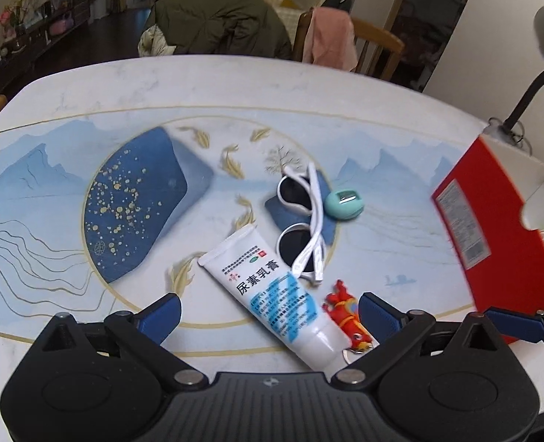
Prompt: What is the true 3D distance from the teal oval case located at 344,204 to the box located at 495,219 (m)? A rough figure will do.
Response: I'd say 0.16 metres.

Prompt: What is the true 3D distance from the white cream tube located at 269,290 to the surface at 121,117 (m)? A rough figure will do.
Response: I'd say 0.29 metres.

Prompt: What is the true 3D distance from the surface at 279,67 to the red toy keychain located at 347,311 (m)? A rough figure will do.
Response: I'd say 0.42 metres.

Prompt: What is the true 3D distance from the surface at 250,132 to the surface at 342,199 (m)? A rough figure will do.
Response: I'd say 0.14 metres.

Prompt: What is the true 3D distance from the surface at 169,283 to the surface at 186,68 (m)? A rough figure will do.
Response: I'd say 0.36 metres.

